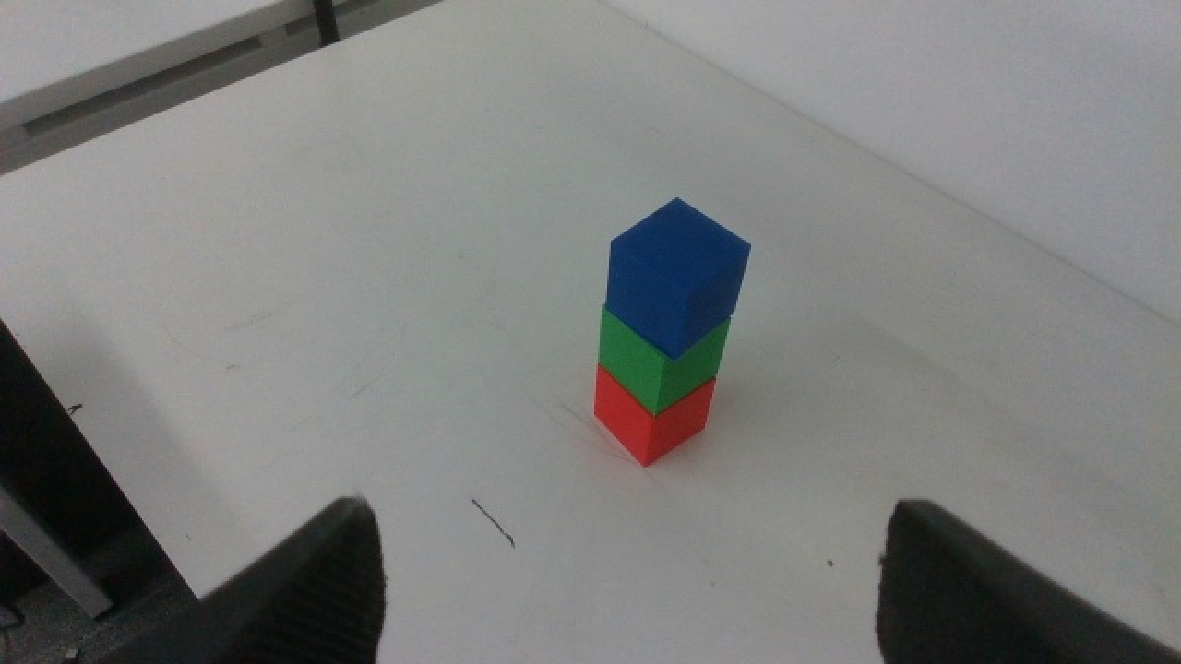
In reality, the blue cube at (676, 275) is 0.071 metres wide.
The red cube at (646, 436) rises 0.039 metres from the tabletop.
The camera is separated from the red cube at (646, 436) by 0.482 metres.
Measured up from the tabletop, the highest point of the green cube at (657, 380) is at 0.083 metres.
